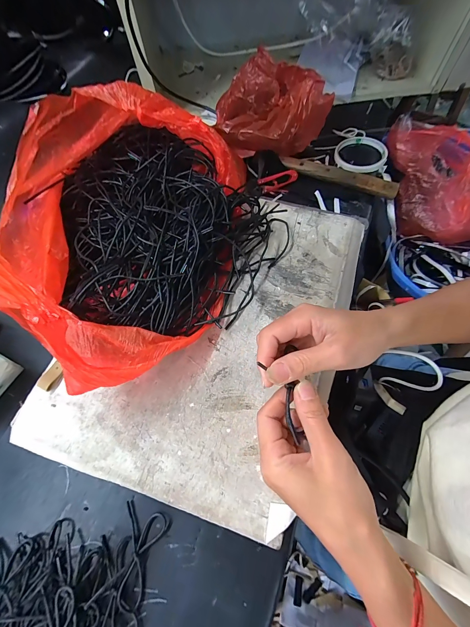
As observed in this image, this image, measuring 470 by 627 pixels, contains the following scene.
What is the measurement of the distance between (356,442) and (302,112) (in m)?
0.456

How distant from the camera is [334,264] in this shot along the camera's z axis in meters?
0.357

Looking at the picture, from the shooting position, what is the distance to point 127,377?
0.831ft

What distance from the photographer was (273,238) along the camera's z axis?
0.383 m

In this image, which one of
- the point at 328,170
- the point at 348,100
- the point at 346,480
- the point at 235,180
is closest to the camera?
the point at 346,480

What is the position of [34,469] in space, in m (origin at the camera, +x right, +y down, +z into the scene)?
(-0.218, 0.169, 0.295)

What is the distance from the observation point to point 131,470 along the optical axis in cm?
26.4

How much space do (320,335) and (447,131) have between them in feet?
1.919

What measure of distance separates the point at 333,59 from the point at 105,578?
2.768ft

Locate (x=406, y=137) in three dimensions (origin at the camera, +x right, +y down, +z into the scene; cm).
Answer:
(35.3, -36.2, 55.6)

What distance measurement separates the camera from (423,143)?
1.805 ft

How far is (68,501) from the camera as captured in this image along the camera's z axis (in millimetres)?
280

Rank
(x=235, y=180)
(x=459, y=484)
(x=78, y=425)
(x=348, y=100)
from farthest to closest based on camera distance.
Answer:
(x=348, y=100)
(x=235, y=180)
(x=78, y=425)
(x=459, y=484)

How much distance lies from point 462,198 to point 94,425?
0.740 meters

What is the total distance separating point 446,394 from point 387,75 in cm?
62.4

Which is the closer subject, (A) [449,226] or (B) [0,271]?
(B) [0,271]

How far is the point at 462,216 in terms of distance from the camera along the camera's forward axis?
523 millimetres

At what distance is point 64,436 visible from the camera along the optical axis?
28.0 cm

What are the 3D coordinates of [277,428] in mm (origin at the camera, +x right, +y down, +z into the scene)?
(33, 89, 209)

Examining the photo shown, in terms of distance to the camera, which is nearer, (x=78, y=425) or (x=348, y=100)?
(x=78, y=425)

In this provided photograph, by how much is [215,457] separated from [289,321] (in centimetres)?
15.7

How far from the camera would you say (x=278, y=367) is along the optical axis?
0.212 meters

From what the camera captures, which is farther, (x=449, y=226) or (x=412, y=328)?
(x=449, y=226)
